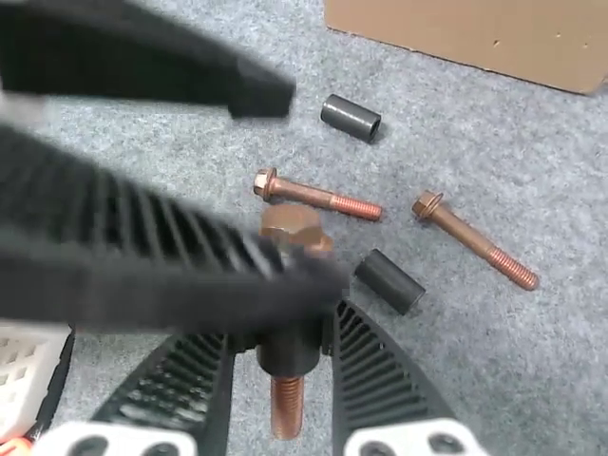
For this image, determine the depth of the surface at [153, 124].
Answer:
~11.1 inches.
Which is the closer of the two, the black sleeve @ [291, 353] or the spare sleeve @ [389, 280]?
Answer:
The black sleeve.
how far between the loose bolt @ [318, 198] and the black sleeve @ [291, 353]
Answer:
~5.5 inches.
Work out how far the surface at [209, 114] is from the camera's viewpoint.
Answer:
~11.2 inches.
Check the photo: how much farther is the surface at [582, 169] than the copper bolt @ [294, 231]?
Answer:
~6.4 inches.
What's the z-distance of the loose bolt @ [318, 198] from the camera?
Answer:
~9.6 inches.
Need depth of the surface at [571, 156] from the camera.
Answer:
~10.3 inches.
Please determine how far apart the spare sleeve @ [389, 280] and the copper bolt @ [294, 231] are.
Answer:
~5.3 inches.
